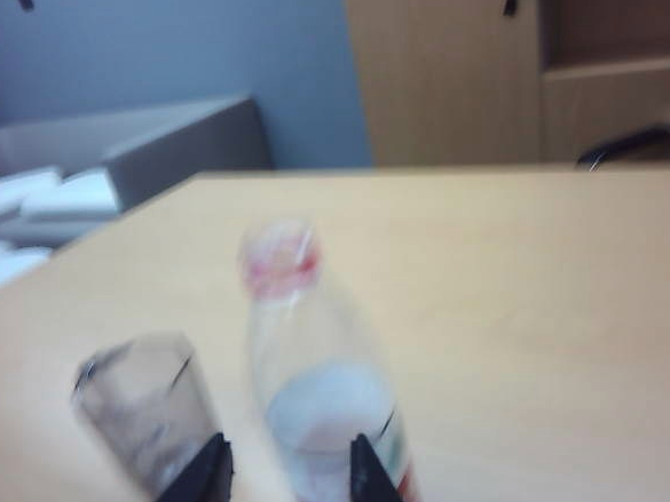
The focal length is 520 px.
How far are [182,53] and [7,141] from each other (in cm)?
153.9

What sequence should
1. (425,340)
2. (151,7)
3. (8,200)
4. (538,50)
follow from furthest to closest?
(8,200) → (151,7) → (538,50) → (425,340)

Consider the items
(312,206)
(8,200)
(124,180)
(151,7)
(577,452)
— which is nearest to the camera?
(577,452)

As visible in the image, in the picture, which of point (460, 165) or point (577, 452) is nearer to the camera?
point (577, 452)

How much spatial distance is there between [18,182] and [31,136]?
1.220ft

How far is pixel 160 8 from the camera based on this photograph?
218.2 centimetres

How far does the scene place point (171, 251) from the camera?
821 millimetres

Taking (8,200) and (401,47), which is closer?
(401,47)

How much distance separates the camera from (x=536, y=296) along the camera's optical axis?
511mm

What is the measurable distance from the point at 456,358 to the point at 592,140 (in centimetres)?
106.0

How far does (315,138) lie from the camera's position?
2.15 meters

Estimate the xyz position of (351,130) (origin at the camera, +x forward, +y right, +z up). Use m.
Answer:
(2.050, 0.063, 0.474)

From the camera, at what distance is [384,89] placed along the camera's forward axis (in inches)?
58.68

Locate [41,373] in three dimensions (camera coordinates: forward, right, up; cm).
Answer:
(58.2, -32.4, -13.5)

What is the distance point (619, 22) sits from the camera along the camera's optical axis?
150.0 centimetres

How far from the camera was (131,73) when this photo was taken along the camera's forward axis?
2.45m

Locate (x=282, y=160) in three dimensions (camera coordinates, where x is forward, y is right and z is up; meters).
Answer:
(2.301, -0.232, 0.400)

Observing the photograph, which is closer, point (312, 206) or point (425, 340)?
point (425, 340)

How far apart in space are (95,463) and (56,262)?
1.808 ft

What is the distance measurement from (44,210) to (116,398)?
221.7cm

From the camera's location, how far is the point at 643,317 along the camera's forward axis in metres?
0.45

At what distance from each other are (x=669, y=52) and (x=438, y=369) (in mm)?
1193

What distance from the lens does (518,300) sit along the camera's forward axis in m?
0.51
